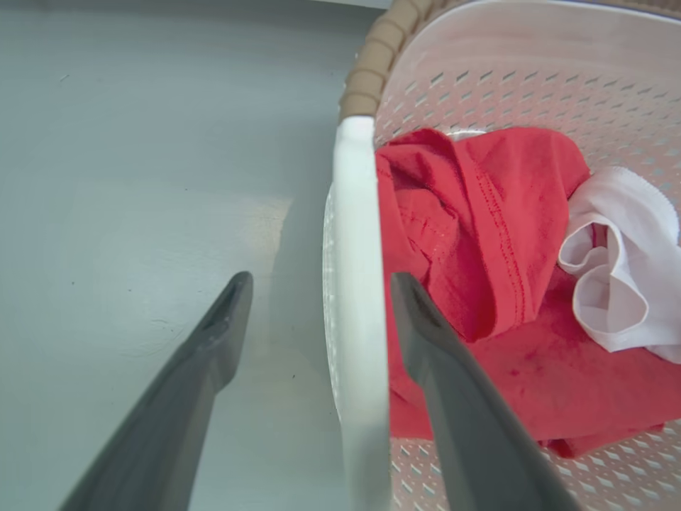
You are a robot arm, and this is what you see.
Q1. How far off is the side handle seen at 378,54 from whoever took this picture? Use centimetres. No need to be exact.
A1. About 9 cm.

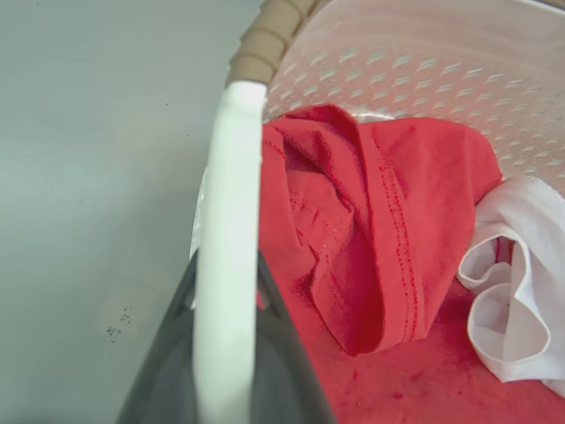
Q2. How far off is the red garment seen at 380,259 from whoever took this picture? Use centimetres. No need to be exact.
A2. About 17 cm.

